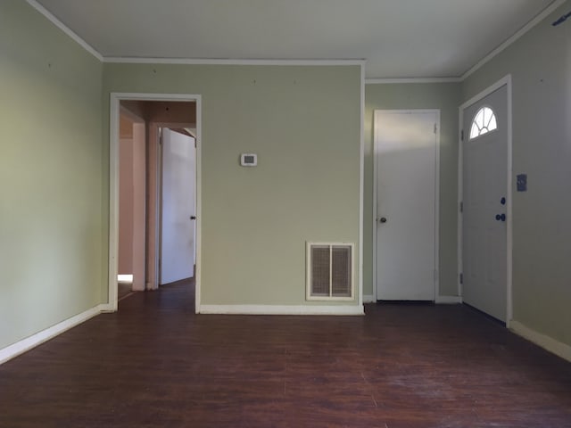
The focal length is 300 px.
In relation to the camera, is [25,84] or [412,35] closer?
[25,84]

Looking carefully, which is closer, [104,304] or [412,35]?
[412,35]

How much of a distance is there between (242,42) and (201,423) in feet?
9.18

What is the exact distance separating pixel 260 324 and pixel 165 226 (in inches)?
83.1

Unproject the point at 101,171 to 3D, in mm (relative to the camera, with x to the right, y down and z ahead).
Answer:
(-1823, -419, 2982)

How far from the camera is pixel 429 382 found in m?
1.81

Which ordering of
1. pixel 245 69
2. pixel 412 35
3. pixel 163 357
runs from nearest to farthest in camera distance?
pixel 163 357
pixel 412 35
pixel 245 69

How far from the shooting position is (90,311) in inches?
112

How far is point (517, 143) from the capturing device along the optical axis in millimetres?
2525

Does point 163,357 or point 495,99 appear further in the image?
point 495,99

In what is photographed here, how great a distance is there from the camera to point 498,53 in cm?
273

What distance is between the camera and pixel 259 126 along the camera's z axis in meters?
2.98

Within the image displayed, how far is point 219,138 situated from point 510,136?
2612mm

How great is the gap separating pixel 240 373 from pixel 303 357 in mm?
464

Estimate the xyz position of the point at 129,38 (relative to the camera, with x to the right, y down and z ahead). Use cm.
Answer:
(-136, -153, 263)

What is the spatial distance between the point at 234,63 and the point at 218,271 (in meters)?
2.05

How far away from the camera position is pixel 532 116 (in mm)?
2363

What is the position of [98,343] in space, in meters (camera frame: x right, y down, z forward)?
(-1.42, 0.99, 2.30)

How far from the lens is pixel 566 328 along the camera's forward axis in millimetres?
2078

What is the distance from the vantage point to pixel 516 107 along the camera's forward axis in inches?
99.7

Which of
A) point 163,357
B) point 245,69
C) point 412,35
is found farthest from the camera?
point 245,69

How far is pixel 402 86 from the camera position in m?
3.37

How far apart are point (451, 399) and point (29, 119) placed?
326 centimetres
